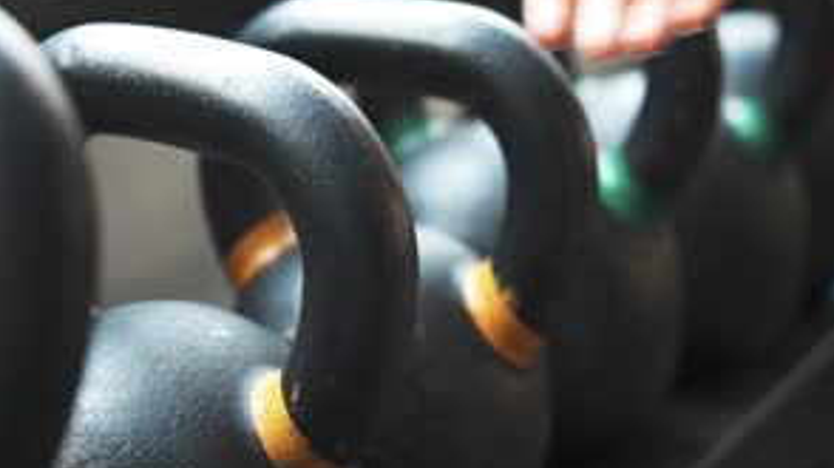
Measured from the camera, is the yellow color band on kettlebell near column 500, row 316 farther than the kettlebell handle near column 299, row 174?
A: Yes B: No
-> A
I want to know how far the black kettlebell near column 628, row 214 is from the kettlebell handle near column 299, row 174.
A: 66.6 cm B: 45.5 cm C: 21.2 cm D: 31.1 cm
-> D
depth check: the black kettlebell near column 628, row 214 beyond the surface at column 565, row 205?
A: No B: Yes
-> B
Tell me how far into the scene the surface at column 687, row 131 sits, measured from the camera.
A: 67.8 cm B: 96.8 cm C: 138.2 cm
-> B
Distance from the surface at column 687, row 131 to the yellow color band on kettlebell near column 500, row 316?
A: 30.9 cm B: 16.6 cm
-> B
Based on this photo, what's the distance between the surface at column 279, row 296 and the surface at column 446, row 279?
A: 14.8 cm B: 6.8 cm
-> B
